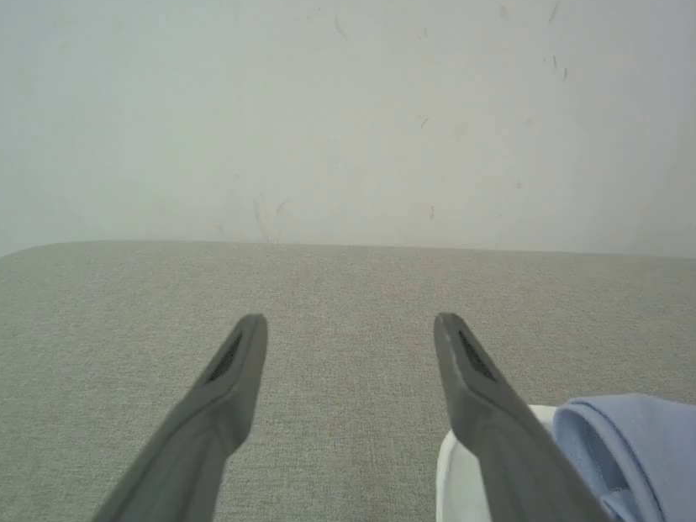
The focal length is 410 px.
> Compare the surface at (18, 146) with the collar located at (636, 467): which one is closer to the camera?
The collar located at (636, 467)
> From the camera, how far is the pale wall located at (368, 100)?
Roughly 585mm
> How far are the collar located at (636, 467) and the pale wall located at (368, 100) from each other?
Roughly 536mm
